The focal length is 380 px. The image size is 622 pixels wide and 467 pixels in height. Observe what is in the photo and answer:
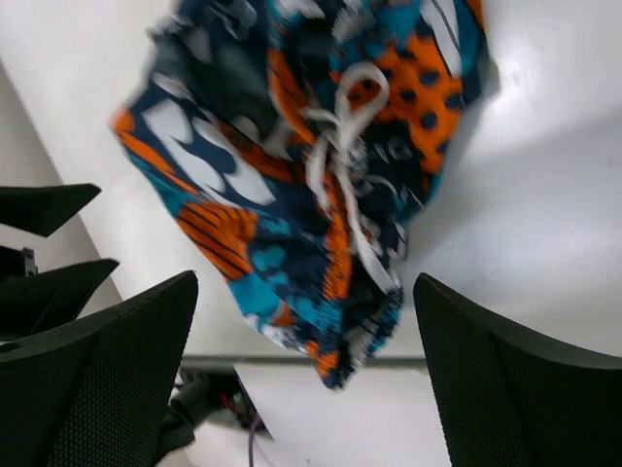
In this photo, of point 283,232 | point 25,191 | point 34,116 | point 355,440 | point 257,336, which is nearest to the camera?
point 283,232

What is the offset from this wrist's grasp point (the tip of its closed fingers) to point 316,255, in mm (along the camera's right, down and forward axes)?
(4, -3, 102)

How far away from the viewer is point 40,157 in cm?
76.7

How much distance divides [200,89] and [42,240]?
2.239ft

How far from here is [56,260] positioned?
0.744m

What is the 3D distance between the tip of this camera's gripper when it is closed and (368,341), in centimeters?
9.2

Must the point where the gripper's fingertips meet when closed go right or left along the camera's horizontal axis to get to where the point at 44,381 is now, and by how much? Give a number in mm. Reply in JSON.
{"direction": "left", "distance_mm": 44}

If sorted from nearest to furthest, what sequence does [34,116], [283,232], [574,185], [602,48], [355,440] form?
[602,48], [574,185], [283,232], [355,440], [34,116]

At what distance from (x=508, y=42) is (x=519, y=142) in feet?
0.182

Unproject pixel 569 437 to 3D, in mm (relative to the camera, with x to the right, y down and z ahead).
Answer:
(40, 33, 60)

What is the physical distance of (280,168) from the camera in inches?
9.44

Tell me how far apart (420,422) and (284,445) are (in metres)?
0.269

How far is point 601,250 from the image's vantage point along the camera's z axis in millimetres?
217

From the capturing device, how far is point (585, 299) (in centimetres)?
23.1

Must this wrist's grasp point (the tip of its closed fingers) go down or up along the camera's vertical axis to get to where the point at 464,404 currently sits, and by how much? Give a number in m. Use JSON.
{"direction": "down", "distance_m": 0.026}

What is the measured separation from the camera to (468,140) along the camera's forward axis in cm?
24.0

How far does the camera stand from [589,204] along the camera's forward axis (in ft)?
0.695

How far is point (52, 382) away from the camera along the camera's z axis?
0.231 ft

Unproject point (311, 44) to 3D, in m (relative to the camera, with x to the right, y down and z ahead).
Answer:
(-0.005, -0.108, 0.220)

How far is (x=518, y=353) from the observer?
0.073 meters

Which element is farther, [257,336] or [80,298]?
[257,336]

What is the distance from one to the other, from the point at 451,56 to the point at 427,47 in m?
0.017

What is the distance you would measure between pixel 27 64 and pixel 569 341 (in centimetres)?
83.2

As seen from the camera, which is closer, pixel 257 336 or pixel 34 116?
pixel 257 336

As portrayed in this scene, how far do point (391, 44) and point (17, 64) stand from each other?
74.7 cm

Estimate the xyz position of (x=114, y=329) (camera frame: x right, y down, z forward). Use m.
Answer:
(-0.050, 0.024, 0.091)

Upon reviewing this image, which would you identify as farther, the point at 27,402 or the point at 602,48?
the point at 602,48
